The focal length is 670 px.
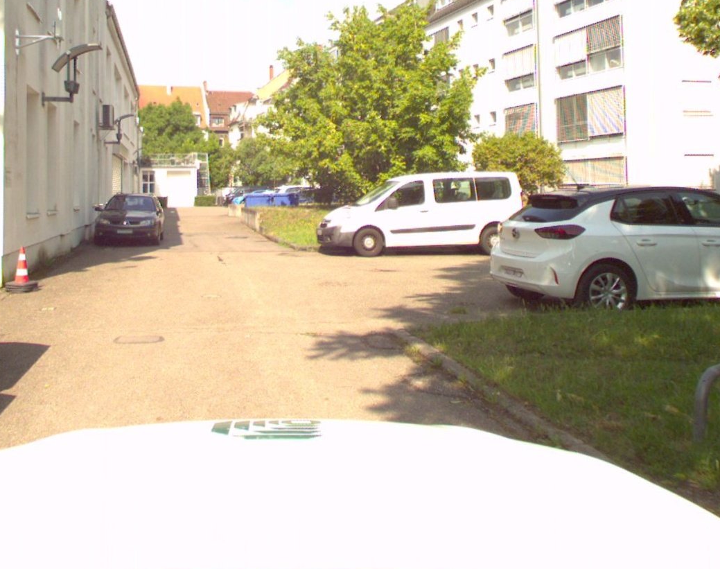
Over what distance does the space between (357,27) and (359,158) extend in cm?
571

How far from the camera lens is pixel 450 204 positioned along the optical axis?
16396mm

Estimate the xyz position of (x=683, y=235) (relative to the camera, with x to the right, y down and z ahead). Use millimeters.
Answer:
(3640, -612, 8424)

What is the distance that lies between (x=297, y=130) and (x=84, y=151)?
9.48 meters

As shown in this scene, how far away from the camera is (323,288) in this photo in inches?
380

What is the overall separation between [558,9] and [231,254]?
31779mm

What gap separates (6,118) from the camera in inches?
374

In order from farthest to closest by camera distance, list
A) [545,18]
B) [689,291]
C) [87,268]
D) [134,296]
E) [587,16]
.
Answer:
[545,18] > [587,16] > [87,268] > [134,296] > [689,291]

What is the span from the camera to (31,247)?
1088 centimetres

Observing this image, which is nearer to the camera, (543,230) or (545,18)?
(543,230)

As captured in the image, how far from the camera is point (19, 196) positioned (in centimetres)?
986

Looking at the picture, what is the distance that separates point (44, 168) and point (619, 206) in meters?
10.0

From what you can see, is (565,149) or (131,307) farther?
(565,149)

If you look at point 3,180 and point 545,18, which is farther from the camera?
point 545,18

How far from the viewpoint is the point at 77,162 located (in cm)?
1553

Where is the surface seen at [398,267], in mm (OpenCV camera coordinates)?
(626, -351, 12550)

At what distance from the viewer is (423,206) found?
634 inches

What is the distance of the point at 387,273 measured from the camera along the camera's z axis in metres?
11.6

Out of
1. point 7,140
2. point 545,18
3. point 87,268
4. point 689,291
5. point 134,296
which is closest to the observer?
point 689,291

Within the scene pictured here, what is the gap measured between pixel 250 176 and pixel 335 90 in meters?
49.7

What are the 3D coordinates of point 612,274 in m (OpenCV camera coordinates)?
(2.82, -0.18, 8.36)

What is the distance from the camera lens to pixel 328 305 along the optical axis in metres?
8.28

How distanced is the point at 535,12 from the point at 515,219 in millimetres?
30497
